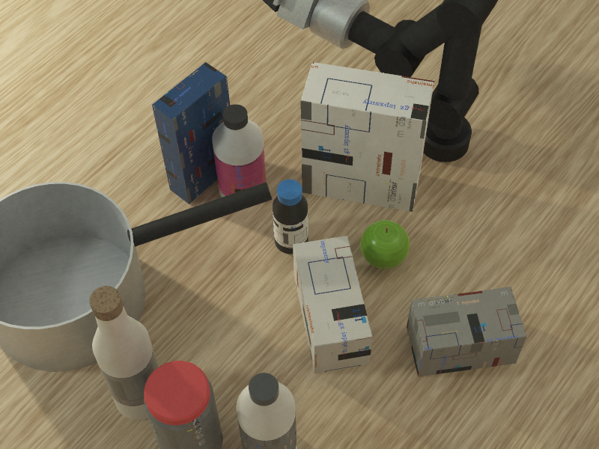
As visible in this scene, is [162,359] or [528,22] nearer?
[162,359]

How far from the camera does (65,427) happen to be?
3.606 feet

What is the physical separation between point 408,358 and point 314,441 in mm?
154

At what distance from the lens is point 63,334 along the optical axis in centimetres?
106.2

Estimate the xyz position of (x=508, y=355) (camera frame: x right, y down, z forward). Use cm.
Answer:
(24.4, 15.2, 111.3)

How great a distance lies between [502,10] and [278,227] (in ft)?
1.815

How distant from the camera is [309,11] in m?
1.199

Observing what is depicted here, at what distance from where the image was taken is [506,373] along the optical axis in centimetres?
113.1

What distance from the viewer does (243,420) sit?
97.5cm

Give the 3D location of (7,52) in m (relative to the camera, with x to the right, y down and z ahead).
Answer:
(-0.437, -0.257, 1.430)

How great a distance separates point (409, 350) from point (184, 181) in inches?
14.09

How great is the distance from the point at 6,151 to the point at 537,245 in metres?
0.731

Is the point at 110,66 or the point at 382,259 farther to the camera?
the point at 110,66

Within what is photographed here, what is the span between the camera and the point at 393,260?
1177 millimetres

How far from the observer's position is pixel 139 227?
3.647ft

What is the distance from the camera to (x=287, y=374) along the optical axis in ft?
3.717

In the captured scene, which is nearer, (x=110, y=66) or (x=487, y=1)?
(x=487, y=1)
